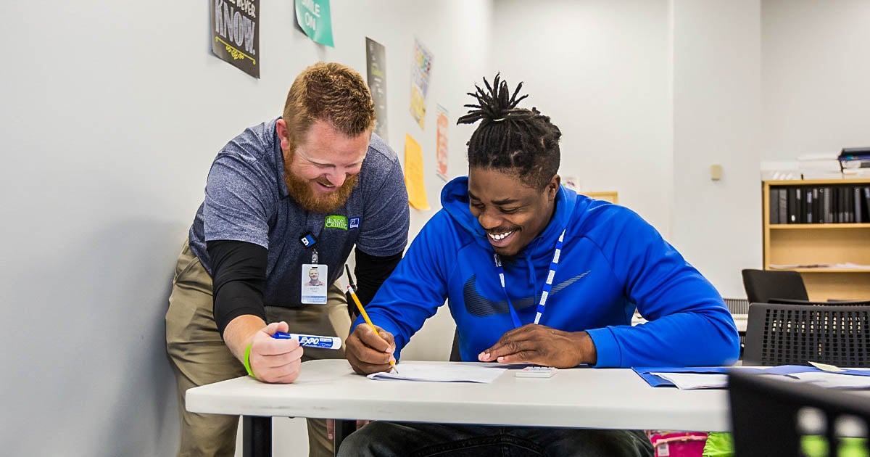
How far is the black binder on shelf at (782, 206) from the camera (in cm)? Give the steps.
Edge pixels: (782, 188), (782, 224)
Actual size ≈ 27.6 cm
Apparent size = 224 − 188 = 36 px
Focal length ≈ 740 px
Depth = focal length × actual size ÷ apparent size = 740 × 27.6 ÷ 36 = 567.3 cm
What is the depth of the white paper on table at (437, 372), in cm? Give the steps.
Edge pixels: (369, 375), (498, 377)
Actual size ≈ 23.0 cm
Apparent size = √((498 − 369)² + (377 − 375)²) = 129 px
Depth = focal length × actual size ÷ apparent size = 740 × 23.0 ÷ 129 = 131.9 cm
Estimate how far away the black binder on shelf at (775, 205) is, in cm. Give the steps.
Edge pixels: (776, 187), (774, 224)
Actual size ≈ 28.5 cm
Apparent size = √((776 − 774)² + (224 − 187)²) = 37 px
Depth = focal length × actual size ÷ apparent size = 740 × 28.5 ÷ 37 = 570.0 cm
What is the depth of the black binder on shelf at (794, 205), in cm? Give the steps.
Edge pixels: (794, 187), (794, 223)
Actual size ≈ 28.7 cm
Apparent size = 223 − 187 = 36 px
Depth = focal length × actual size ÷ apparent size = 740 × 28.7 ÷ 36 = 589.9 cm
